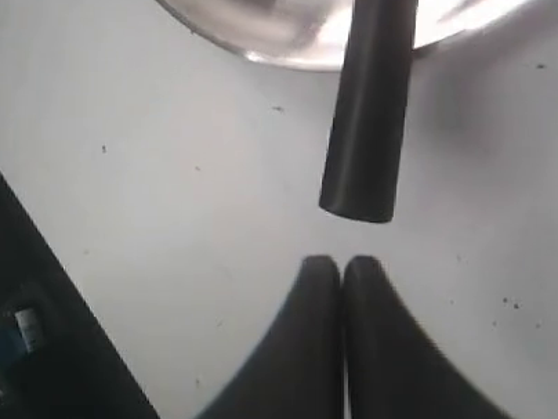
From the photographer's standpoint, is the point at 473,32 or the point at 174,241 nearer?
the point at 473,32

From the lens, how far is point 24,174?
38.5cm

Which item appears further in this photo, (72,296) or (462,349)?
(72,296)

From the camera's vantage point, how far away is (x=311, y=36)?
0.791ft

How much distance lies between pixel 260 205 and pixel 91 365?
0.511 ft

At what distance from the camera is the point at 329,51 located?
236mm

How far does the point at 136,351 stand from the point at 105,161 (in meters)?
0.095

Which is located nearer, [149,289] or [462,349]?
[462,349]

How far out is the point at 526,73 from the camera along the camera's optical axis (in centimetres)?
20.4

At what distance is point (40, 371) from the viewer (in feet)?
1.335

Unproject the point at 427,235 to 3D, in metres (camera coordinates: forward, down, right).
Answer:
(0.236, 0.009, 0.052)

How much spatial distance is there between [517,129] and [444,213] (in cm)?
3.9

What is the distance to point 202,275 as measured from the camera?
310mm

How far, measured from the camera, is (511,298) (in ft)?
0.724

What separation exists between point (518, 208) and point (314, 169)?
0.264ft

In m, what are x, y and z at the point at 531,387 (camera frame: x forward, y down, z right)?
(0.222, 0.057, 0.082)

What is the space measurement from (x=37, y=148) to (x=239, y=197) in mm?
142

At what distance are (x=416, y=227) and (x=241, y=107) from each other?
91 millimetres

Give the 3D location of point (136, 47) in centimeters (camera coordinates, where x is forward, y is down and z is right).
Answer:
(31.4, -7.4, -6.6)

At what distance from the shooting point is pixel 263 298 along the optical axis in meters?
0.290

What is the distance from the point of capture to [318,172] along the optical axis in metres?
0.260
